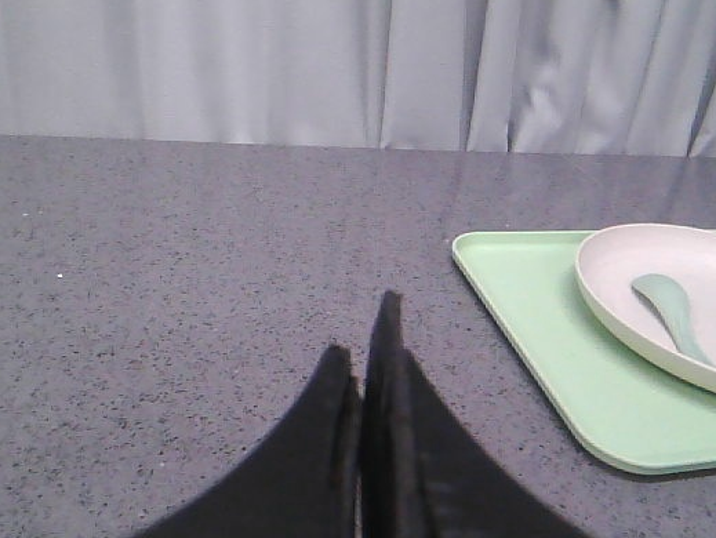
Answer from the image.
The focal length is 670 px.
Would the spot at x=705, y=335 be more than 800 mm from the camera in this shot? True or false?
False.
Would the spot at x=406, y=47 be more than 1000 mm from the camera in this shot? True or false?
False.
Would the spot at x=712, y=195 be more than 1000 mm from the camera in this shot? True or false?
False.
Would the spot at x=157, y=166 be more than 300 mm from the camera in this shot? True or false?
True.
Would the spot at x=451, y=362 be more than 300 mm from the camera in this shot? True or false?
True.
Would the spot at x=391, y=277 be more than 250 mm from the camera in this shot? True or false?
True.
